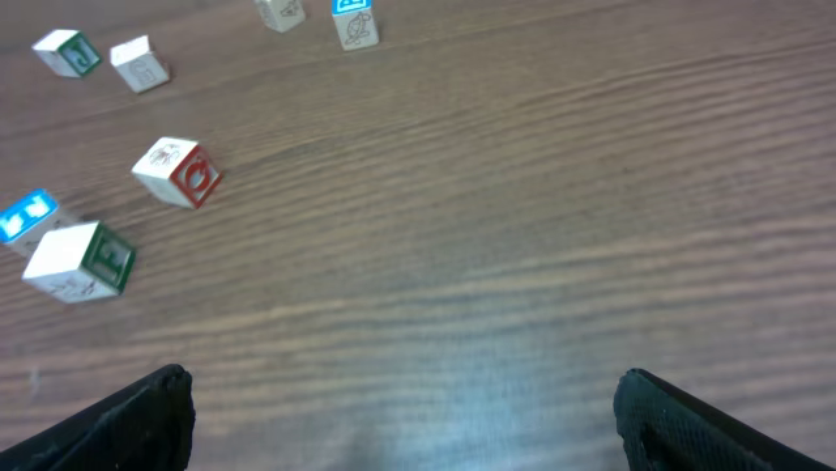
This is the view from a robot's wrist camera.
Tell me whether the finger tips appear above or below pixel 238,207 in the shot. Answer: Below.
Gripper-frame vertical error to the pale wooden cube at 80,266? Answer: Down by 3.1 cm.
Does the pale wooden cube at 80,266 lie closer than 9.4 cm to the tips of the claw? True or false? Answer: False.
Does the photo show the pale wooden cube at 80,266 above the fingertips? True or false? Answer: True.
